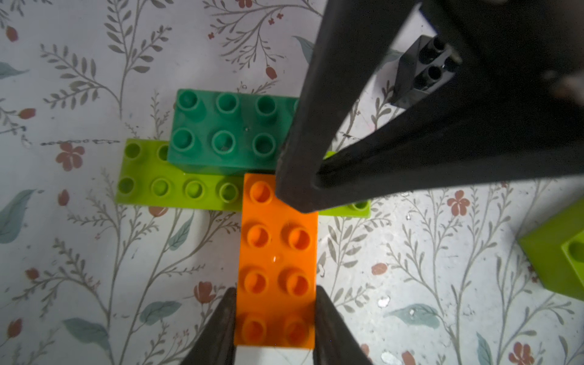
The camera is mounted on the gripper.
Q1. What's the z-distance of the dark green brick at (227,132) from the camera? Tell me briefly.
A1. From the viewpoint of this photo, the dark green brick at (227,132) is 8.7 cm away.

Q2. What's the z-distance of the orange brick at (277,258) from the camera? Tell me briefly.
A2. From the viewpoint of this photo, the orange brick at (277,258) is 8.6 cm away.

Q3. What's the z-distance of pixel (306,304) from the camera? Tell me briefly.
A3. From the viewpoint of this photo, pixel (306,304) is 8.3 cm away.

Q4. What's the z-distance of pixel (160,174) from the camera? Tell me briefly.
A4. From the viewpoint of this photo, pixel (160,174) is 10.4 cm away.

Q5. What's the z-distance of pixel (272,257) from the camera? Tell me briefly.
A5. From the viewpoint of this photo, pixel (272,257) is 8.6 cm away.

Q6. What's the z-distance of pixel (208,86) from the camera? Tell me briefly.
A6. From the viewpoint of this photo, pixel (208,86) is 12.1 cm away.

